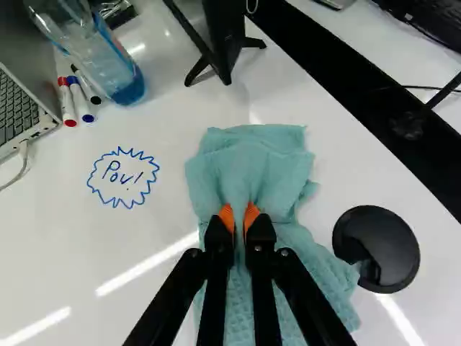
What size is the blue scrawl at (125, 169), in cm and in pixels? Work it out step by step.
Real span ≈ 8.0 cm
Edge pixels: (111, 203), (133, 151)
Span in pixels = √((133 - 111)² + (203 - 151)²) = 56 px
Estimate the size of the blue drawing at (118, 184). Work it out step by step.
Real span ≈ 8.5 cm
Edge pixels: (111, 205), (133, 149)
Span in pixels = √((133 - 111)² + (205 - 149)²) = 60 px
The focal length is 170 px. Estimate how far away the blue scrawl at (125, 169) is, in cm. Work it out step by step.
Depth = focal length × real span / span in pixels = 170 × 8.0 / 56 = 24.3 cm
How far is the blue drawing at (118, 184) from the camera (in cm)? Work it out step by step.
Depth = focal length × real span / span in pixels = 170 × 8.5 / 60 = 24.1 cm
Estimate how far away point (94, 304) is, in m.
0.196
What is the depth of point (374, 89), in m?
0.251
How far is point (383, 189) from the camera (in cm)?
20.3
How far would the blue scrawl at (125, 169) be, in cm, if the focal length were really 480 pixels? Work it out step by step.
Depth = focal length × real span / span in pixels = 480 × 8.0 / 56 = 68.6 cm
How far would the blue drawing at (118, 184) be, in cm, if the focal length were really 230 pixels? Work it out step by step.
Depth = focal length × real span / span in pixels = 230 × 8.5 / 60 = 32.6 cm
